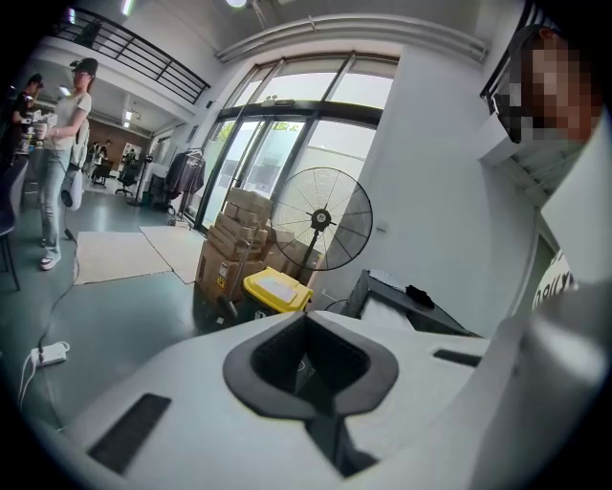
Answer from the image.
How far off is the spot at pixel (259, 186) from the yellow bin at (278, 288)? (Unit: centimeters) Approx. 176.6 cm
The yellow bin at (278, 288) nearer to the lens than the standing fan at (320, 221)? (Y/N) Y
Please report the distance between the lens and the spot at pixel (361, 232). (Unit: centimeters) Approx. 104.5 cm
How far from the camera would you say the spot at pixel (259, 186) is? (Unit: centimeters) Approx. 207.5 cm
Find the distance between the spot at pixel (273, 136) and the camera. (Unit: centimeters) Approx. 204.4 cm
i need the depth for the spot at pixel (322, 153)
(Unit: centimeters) Approx. 177.1 cm
